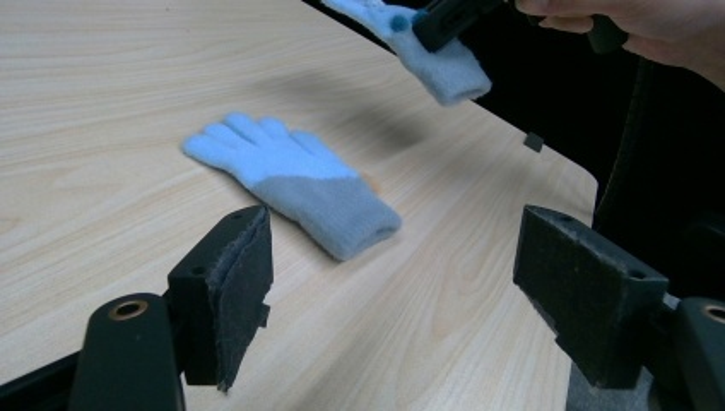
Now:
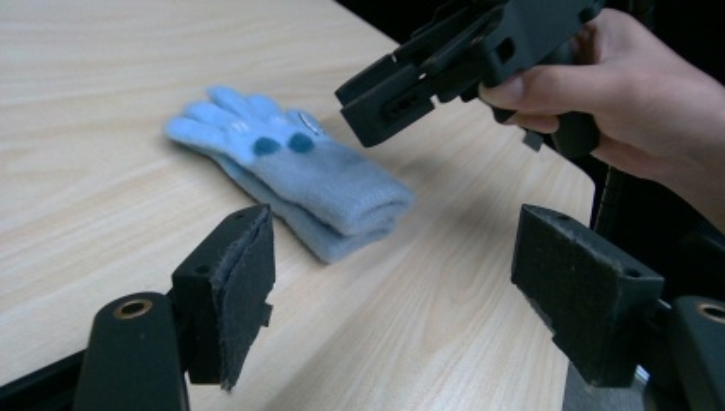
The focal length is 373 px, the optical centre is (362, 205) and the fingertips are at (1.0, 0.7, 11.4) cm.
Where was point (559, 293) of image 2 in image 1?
[541, 271]
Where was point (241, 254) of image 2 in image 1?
[255, 232]
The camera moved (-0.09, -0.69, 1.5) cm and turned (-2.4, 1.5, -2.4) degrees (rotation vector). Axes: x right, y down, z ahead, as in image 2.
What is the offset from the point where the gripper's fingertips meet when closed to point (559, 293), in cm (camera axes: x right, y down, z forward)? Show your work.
Match in image 1: (541, 271)
Lens distortion: small
Corrected for the turn = (541, 271) rotated by (2.4, -1.5, 2.4) degrees = (525, 261)
Disparity in x = 525 − 559 = -34 px
Pixels from centre = 525 − 362 = 163 px
Depth = (focal length × move right − pixels from centre × move ahead) / disparity = (373 × (-0.09) − 163 × 1.5) / (-34) = (-33.57 − 244.5) / (-34) = -278.07 / (-34) = 8.2 cm
Right of the camera = (x − centre x) × depth / focal length = (559 − 362) × 8.2 / 373 = 4.3 cm
Down from the camera = (y − centre y) × depth / focal length = (293 − 205) × 8.2 / 373 = 1.9 cm
From the fingertips = (right, down, depth) − fingertips = (4.3, 1.9, 8.2) − (1.0, 0.7, 11.4) = (3.3, 1.2, -3.2) cm
If I closed now, would that point be between the fingertips? maybe
